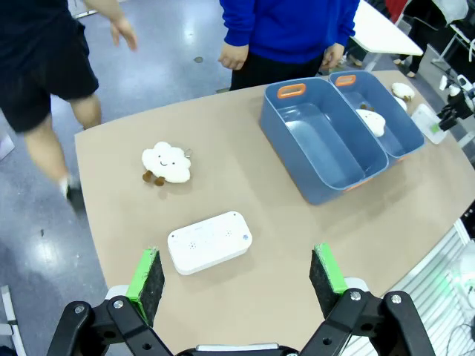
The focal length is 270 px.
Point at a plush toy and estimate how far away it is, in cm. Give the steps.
Position in the image: (165, 162)
Edge pixels: (143, 164), (190, 162)
Apparent size = sqrt((190 - 143)**2 + (164 - 162)**2) = 47 px
Actual size ~ 9.2 cm
Distance from the camera = focal length * actual size / apparent size = 270 * 9.2 / 47 = 52.9 cm
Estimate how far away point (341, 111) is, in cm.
61.3
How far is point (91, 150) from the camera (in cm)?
52.7
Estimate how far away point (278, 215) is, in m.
0.527
